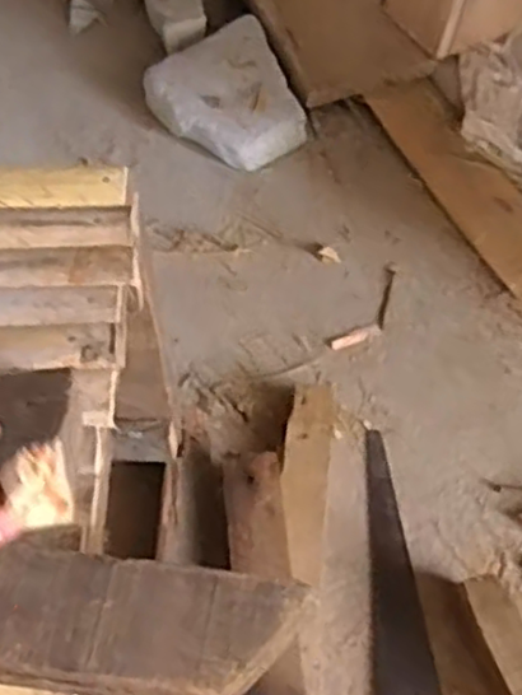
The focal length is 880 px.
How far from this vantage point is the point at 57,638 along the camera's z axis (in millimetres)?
399

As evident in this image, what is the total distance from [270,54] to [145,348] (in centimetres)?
62.3

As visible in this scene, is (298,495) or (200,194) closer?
(298,495)

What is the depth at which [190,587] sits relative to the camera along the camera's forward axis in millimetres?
415

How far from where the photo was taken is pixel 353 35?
3.955 feet

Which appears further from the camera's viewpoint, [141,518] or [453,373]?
[453,373]

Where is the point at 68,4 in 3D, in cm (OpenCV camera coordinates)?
(-30.2, -53.6, 136.5)

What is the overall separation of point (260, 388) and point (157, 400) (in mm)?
191

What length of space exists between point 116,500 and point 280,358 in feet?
0.834

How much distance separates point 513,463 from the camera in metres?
0.932

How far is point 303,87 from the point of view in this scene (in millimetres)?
1176

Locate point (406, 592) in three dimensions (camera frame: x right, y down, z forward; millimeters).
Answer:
(140, 236, 849)

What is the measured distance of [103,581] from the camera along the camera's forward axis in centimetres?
41.7

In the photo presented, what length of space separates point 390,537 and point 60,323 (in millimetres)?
465

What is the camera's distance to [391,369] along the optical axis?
39.33 inches

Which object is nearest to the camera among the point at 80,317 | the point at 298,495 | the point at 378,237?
the point at 80,317

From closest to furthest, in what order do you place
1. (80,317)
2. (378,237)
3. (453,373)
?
1. (80,317)
2. (453,373)
3. (378,237)

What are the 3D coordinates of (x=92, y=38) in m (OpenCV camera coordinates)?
(-0.257, -0.468, 1.327)

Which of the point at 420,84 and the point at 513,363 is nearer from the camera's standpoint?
the point at 513,363

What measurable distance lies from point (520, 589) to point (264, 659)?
52.0cm

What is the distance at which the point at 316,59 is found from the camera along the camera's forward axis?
1.187m

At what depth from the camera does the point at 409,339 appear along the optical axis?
1020 mm

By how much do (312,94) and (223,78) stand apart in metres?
0.121
